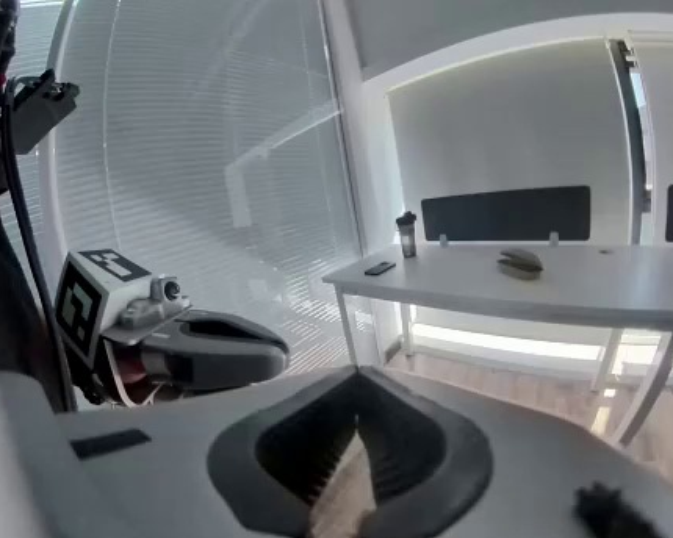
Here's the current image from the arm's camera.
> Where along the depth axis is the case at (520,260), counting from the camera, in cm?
61.4
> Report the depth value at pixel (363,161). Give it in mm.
1230
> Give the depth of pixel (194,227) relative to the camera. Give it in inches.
28.5
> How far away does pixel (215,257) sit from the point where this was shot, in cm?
77.9
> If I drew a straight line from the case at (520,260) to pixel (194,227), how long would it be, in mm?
1058
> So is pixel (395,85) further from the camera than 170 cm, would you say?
No.
